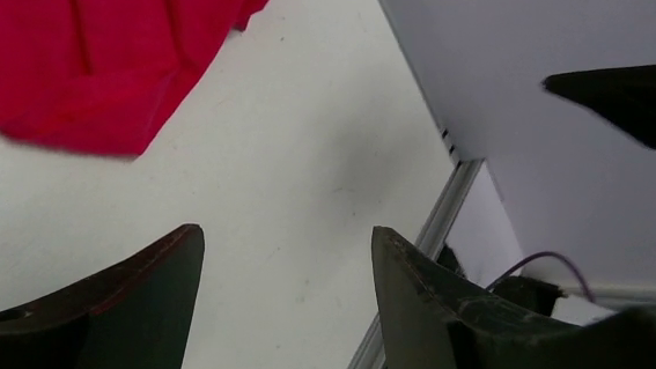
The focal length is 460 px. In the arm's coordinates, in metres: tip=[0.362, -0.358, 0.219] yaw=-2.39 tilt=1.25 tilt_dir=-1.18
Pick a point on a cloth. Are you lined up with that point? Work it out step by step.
Cloth: at (87, 13)
Going straight down, the gripper lands at: (68, 258)
Offset right in the image ≈ -0.015 m, after correcting for the viewing angle (in raw pixels, the point is right of the landing spot)
Offset up in the image ≈ 0.154 m
Image right, in the arm's axes = (cos(yaw), sin(yaw)) = (cos(-2.39), sin(-2.39)) = (-0.731, -0.683)
Image up, in the arm's axes = (-sin(yaw), cos(yaw)) = (0.683, -0.731)
Move = offset right × image right + offset up × image up = -0.015 × (-0.731, -0.683) + 0.154 × (0.683, -0.731) = (0.116, -0.102) m
New position = tip + move = (0.362, -0.358) + (0.116, -0.102) = (0.478, -0.460) m
Length of the move = √(0.116² + (-0.102)²) = 0.154 m
Lined up (within 0.02 m)? 0.154 ≥ 0.02, so no
